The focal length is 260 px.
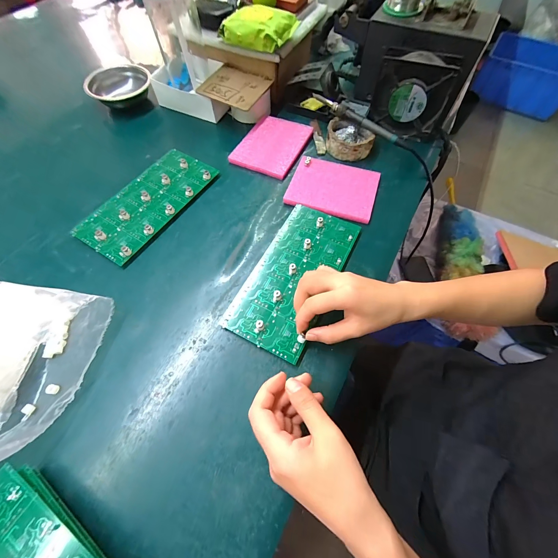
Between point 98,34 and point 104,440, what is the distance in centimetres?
153.7

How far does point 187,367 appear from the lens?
30.6 centimetres

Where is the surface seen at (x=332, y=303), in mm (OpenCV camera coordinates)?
(55, 25, 268)

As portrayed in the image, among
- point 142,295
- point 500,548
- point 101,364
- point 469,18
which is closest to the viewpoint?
point 500,548

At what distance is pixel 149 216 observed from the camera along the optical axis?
0.407 m

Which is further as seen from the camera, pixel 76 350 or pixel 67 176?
pixel 67 176

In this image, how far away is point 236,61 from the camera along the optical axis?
53.3cm

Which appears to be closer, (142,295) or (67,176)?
(142,295)

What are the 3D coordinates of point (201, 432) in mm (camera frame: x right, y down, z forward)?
(-83, 164, 279)

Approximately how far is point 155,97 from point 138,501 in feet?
2.309

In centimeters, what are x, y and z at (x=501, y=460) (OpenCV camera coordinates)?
(19.6, 16.0, 22.9)

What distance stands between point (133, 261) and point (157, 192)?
13.5 cm

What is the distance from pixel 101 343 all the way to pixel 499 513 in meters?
0.412

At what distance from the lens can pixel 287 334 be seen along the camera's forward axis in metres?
0.316

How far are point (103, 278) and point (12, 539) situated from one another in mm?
259

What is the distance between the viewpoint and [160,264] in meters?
0.373

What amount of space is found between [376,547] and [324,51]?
90.2 centimetres

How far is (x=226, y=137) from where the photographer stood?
53.5 centimetres

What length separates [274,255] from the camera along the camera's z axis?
0.370 metres

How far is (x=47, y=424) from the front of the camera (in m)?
0.265

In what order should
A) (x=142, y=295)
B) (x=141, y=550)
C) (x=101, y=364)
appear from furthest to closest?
1. (x=142, y=295)
2. (x=101, y=364)
3. (x=141, y=550)

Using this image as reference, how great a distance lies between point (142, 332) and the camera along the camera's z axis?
1.071ft

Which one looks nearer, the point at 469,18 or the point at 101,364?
the point at 101,364
